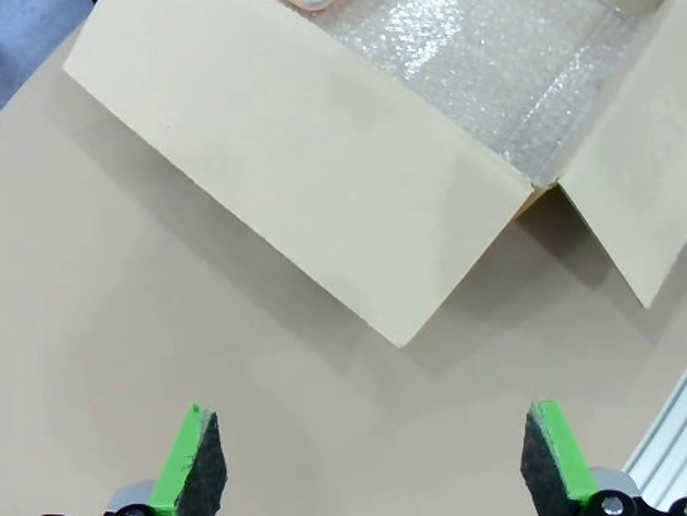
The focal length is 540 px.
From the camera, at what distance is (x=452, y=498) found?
35.5cm

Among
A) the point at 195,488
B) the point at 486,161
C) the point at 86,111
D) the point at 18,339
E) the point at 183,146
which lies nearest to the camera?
the point at 195,488

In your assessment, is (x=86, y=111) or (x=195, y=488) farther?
(x=86, y=111)

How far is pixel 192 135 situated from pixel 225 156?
1.17 inches

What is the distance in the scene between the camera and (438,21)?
16.34 inches

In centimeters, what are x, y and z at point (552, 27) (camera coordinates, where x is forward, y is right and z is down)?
(41.5, 17.9, -19.9)

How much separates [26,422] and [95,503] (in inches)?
3.34

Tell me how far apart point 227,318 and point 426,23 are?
28.2 cm

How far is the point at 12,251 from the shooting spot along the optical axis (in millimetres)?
394

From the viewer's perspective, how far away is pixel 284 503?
1.166 feet

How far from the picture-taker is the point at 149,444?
14.31 inches

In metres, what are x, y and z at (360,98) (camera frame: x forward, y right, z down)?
(0.313, 0.010, -0.095)

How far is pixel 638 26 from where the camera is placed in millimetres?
407

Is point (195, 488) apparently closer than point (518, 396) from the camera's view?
Yes

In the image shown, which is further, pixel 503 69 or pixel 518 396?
pixel 503 69

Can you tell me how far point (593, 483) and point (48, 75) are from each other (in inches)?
19.97

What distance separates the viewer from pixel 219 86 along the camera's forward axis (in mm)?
339

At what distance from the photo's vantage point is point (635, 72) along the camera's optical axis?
30.1 cm

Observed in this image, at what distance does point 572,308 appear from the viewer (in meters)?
0.383

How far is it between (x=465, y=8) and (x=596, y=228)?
233 mm

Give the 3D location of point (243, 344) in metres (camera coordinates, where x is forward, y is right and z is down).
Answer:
(0.379, -0.071, 0.061)

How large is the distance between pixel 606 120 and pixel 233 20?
9.61 inches

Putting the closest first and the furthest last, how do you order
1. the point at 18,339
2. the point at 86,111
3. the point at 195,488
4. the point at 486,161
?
1. the point at 195,488
2. the point at 486,161
3. the point at 18,339
4. the point at 86,111
